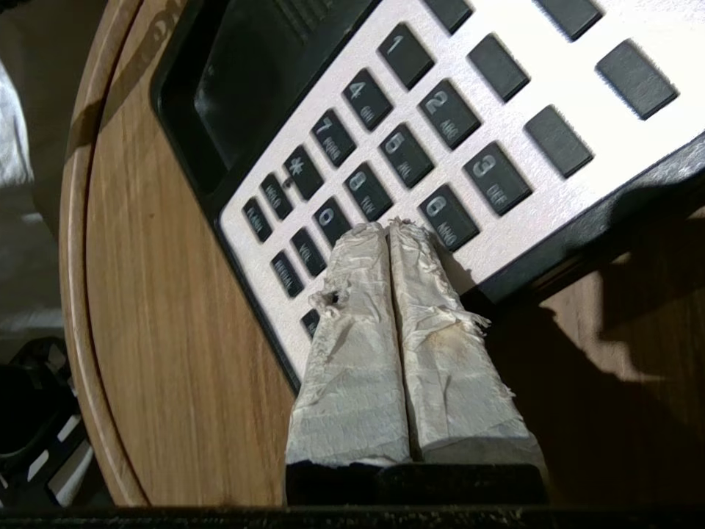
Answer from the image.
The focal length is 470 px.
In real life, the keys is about 0.016 m long.
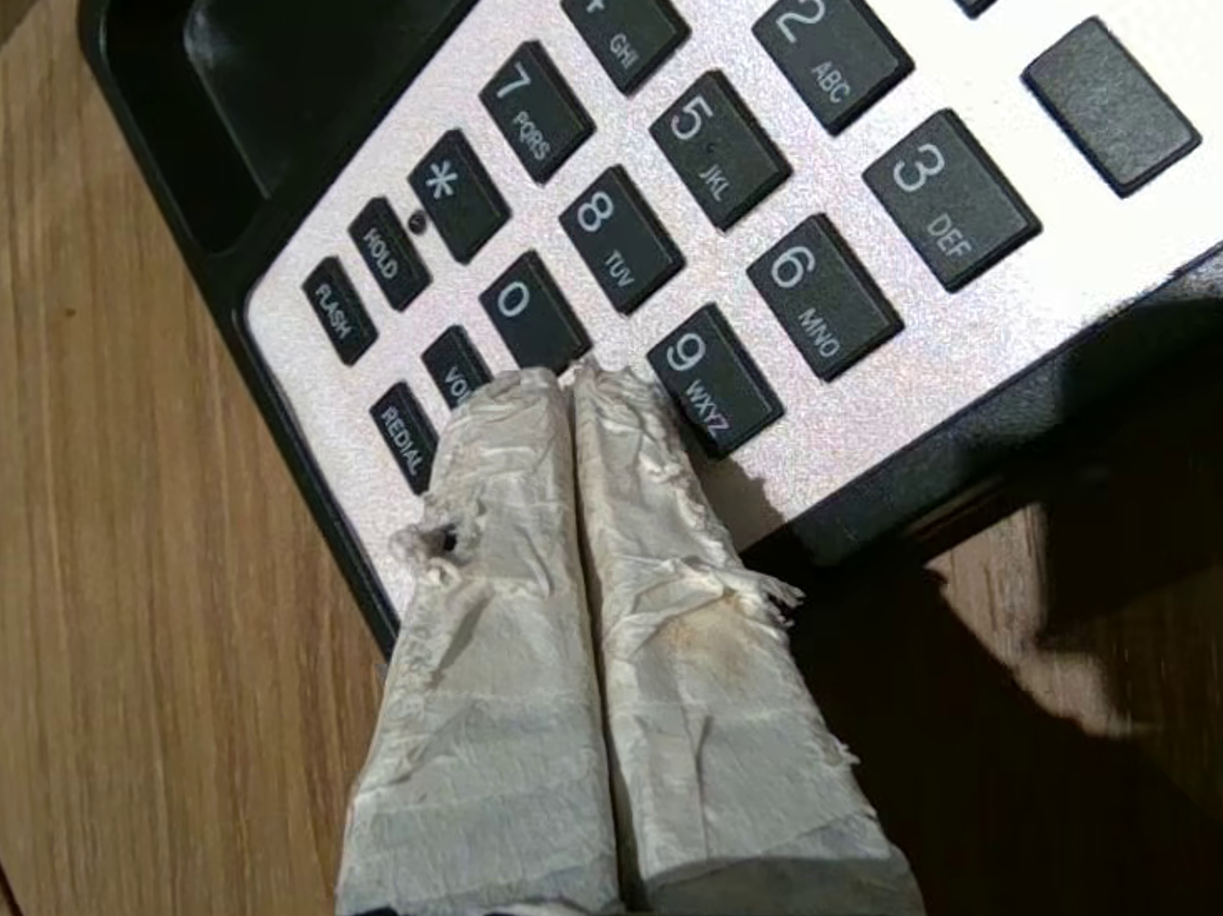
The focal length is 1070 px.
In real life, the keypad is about 0.016 m long.
